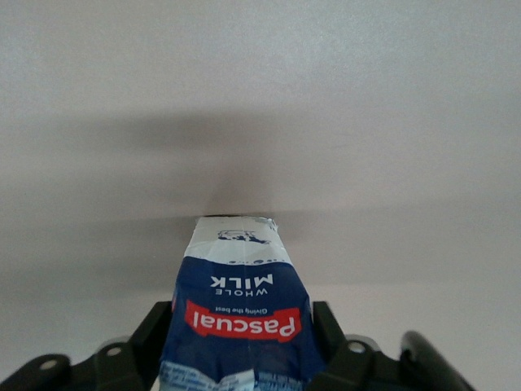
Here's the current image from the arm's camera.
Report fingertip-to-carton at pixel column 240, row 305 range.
0.040m
